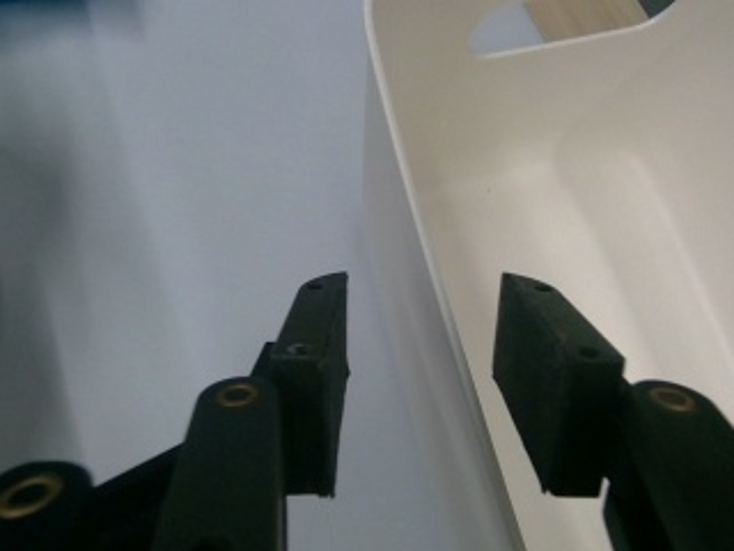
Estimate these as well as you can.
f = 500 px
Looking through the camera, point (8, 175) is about 0.259 m away.
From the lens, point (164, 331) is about 0.244 m away.
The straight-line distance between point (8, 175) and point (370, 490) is 0.242 m.
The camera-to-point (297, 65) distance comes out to 0.285 m.
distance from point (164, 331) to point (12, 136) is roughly 0.136 m
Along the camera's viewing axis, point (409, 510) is 0.227 m out.
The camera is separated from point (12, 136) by 0.265 m.
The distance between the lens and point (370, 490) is 0.229 m.
